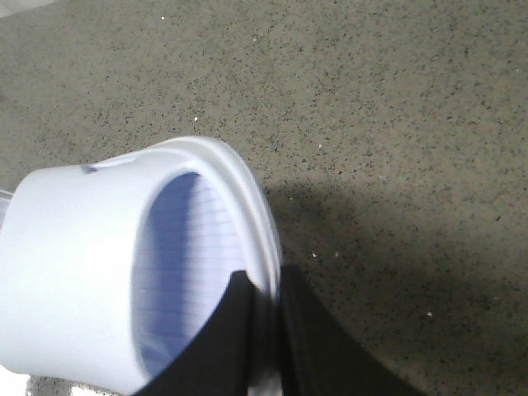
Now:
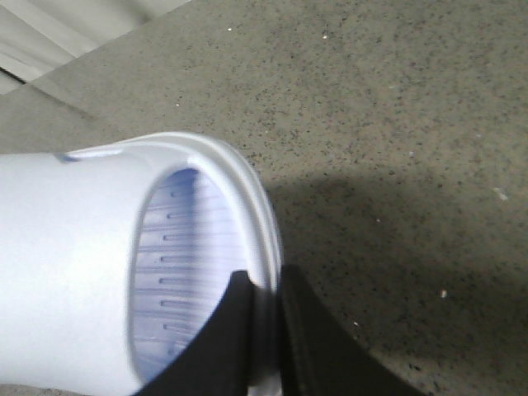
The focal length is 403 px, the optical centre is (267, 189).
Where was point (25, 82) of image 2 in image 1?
out of view
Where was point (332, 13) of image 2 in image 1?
[259, 19]
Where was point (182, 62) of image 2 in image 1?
[109, 42]
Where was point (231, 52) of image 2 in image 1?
[161, 40]
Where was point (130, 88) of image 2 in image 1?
[47, 62]
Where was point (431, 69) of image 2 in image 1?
[338, 79]
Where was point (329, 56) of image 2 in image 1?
[256, 57]
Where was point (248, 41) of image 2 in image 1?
[179, 32]
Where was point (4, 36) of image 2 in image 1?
out of view
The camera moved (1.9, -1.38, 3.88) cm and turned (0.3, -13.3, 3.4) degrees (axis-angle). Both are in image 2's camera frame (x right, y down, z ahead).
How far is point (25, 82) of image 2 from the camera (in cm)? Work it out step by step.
Same point in image 1: out of view, so can't triangulate
Estimated depth ≈ 87.8 cm
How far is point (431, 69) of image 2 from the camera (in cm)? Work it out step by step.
Same point in image 1: (338, 79)
Lens distortion: small
Corrected for the turn = (338, 79) rotated by (-0.3, 13.3, -3.4) degrees = (433, 66)
Parallax in y = 66 - 69 = -3 px, too small to triangulate
Estimated depth ≈ 27.4 cm
